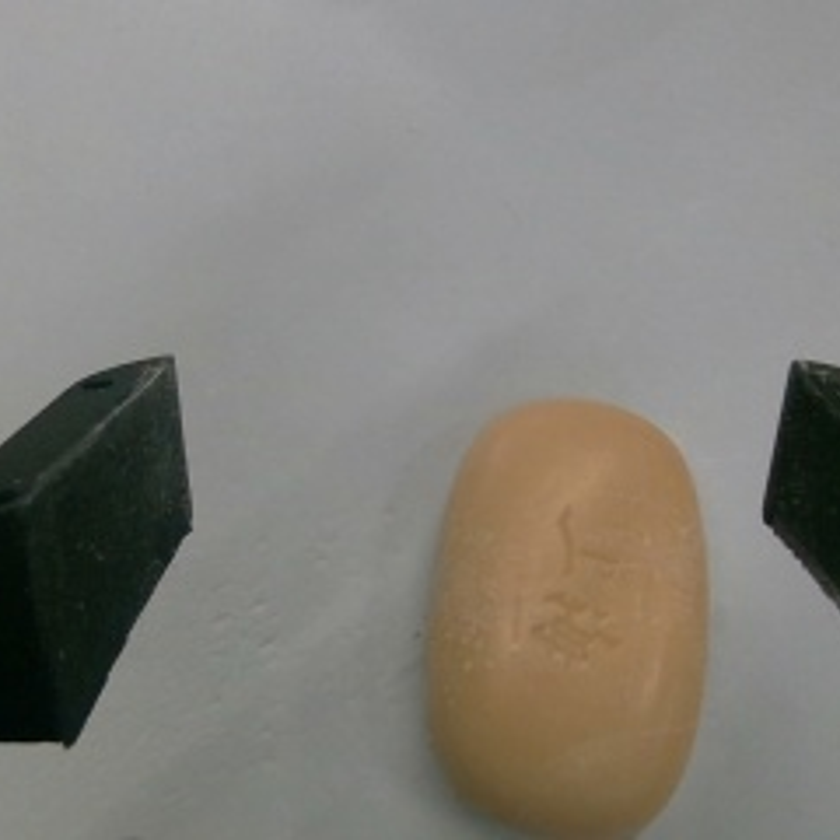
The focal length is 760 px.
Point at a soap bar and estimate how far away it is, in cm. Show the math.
Location: (572, 607)
Opposite edges: (429, 611), (705, 627)
Span in the image = sqrt((705 - 429)^2 + (627 - 611)^2) = 276 px
Physical span: about 5.6 cm
Depth = focal length * physical span / span in the image = 760 * 5.6 / 276 = 15.4 cm
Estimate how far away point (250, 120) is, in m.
0.228
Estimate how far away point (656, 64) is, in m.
0.241
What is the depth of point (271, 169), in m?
0.222
